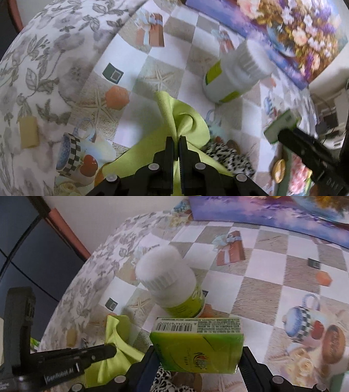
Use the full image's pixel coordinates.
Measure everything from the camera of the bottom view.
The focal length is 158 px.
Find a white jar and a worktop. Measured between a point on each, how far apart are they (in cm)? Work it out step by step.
White jar: at (171, 283), depth ~ 15.0 cm
Worktop: at (266, 290), depth ~ 20.9 cm
Gap across the image ~ 12.4 cm
Depth gap = 20.9 - 15.0 = 5.9 cm
Total distance = sqrt(gap across the image**2 + depth gap**2) = sqrt(12.4**2 + 5.9**2) = 13.7 cm
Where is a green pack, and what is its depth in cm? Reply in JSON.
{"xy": [198, 347], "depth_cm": 10.1}
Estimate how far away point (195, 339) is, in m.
0.098
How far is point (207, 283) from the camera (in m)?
0.246
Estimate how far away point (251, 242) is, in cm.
26.4
